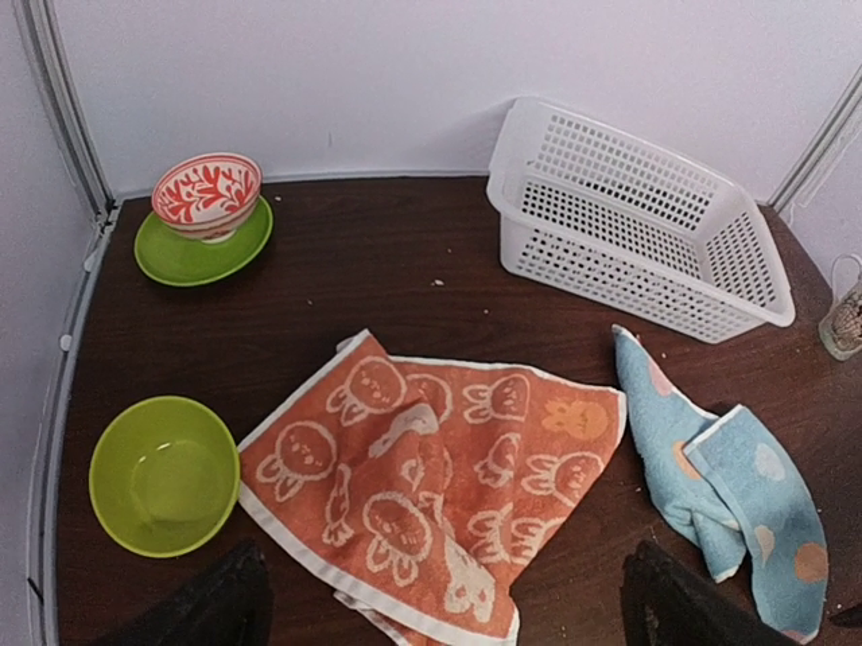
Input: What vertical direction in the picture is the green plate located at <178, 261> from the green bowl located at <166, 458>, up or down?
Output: up
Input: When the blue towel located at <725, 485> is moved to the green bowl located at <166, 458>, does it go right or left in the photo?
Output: left
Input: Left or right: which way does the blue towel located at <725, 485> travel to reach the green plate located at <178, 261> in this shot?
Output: left
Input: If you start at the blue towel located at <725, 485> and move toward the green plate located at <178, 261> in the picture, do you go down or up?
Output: up
